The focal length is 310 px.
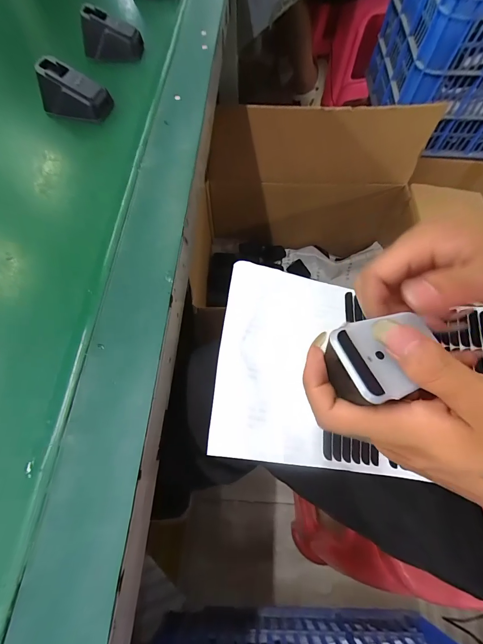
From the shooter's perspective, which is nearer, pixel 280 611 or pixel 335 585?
pixel 280 611

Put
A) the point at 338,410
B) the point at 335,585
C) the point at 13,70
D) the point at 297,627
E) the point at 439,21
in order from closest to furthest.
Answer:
the point at 338,410, the point at 297,627, the point at 439,21, the point at 335,585, the point at 13,70

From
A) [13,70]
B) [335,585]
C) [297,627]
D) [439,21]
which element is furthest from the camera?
[13,70]

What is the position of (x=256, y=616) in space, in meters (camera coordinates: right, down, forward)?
(0.025, 0.497, 0.526)

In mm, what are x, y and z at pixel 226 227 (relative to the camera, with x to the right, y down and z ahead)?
(-40, -260, 856)

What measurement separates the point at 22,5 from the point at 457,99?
1.01 metres

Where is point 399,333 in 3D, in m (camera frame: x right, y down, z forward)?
(0.082, 0.006, 0.162)

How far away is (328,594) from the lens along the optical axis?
728 mm

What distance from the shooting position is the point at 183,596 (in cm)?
71.6

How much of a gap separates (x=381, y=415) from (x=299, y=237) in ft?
2.66

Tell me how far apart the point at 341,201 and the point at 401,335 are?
72.5cm

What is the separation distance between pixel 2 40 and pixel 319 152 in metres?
0.87

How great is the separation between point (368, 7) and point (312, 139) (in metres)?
0.88

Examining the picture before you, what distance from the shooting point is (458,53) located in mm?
597

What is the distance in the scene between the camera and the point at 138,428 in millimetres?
204

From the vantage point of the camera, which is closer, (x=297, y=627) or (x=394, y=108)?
(x=297, y=627)

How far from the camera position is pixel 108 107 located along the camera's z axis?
0.35m

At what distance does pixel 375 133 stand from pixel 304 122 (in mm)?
153

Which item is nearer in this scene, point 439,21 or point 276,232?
point 439,21

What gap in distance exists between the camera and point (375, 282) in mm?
210

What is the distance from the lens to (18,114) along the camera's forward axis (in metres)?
0.98

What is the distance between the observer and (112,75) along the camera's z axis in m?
0.41

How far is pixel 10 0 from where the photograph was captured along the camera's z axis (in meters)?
0.72
